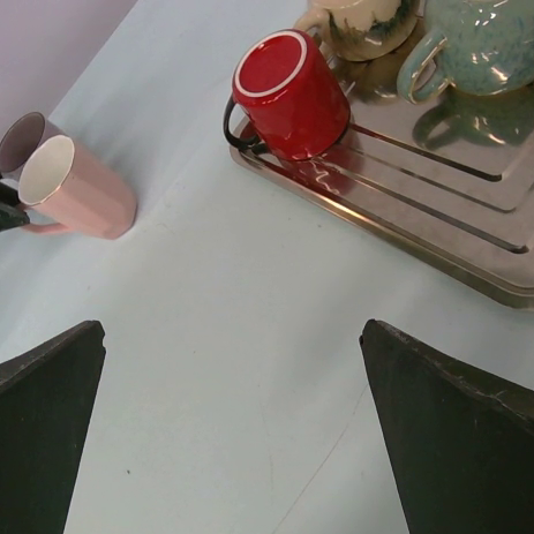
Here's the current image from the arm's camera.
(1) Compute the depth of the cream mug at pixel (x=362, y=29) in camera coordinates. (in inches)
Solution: 15.8 inches
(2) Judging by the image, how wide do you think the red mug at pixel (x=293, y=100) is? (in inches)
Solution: 4.5 inches
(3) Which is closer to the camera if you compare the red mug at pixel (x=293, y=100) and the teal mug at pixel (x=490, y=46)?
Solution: the teal mug
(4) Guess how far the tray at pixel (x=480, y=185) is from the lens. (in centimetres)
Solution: 35.0 centimetres
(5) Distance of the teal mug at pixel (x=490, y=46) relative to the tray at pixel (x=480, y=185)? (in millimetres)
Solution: 98 millimetres
